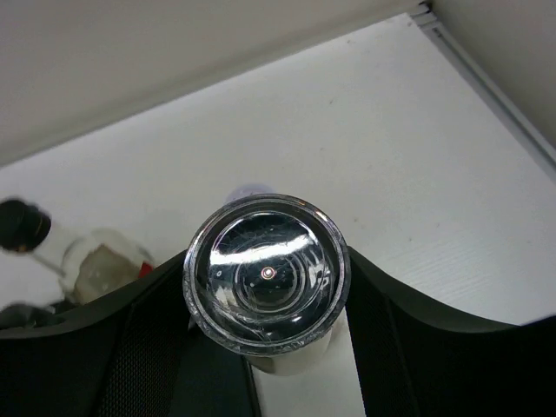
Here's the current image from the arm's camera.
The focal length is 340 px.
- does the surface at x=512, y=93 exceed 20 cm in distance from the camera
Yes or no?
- Yes.
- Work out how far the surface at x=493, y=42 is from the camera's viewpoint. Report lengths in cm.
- 49.7 cm.
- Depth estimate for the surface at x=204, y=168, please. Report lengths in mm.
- 523 mm.
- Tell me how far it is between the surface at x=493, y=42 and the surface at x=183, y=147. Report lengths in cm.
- 49.5 cm.
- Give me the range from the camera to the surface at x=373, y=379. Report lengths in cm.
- 9.8 cm.
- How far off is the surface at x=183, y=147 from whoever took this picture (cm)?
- 55.4 cm.
